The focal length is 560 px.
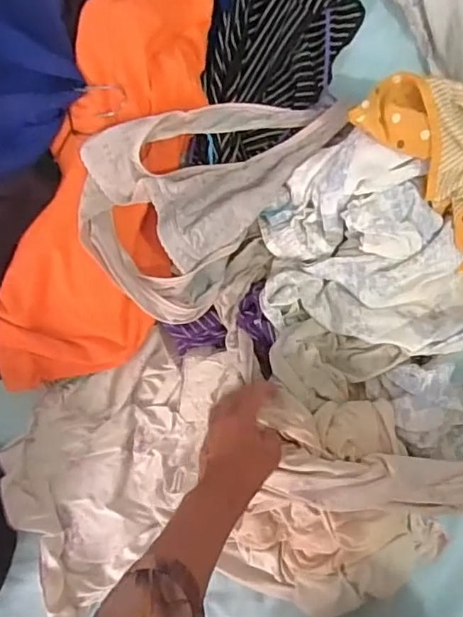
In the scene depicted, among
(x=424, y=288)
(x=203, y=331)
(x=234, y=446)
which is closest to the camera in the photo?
(x=234, y=446)

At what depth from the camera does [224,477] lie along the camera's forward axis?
493 mm

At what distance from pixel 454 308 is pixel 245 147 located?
12.27 inches

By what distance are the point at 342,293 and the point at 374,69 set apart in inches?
11.41

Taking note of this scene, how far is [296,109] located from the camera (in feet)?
2.293

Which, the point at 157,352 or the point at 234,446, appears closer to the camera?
the point at 234,446

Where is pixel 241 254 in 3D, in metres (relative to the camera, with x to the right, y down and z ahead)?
(0.013, -0.063, 0.682)

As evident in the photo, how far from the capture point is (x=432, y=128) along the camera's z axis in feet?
1.837

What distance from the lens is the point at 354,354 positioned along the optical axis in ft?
2.137

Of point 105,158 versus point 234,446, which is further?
point 105,158

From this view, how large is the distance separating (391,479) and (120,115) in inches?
19.53

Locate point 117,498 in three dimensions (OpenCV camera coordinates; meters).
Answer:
(-0.144, 0.241, 0.699)

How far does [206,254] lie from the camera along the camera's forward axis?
2.053ft

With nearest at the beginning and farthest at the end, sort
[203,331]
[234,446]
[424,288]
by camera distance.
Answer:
[234,446] < [424,288] < [203,331]

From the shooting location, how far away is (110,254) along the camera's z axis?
66.5cm

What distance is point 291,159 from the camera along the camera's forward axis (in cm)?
65.8

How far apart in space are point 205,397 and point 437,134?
1.231 ft

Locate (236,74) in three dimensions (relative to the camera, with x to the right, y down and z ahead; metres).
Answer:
(0.007, -0.271, 0.686)

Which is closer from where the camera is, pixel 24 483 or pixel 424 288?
pixel 424 288

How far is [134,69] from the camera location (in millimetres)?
646

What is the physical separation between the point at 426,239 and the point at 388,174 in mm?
80

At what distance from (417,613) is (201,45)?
0.715 m

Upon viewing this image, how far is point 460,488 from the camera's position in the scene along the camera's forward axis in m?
0.578
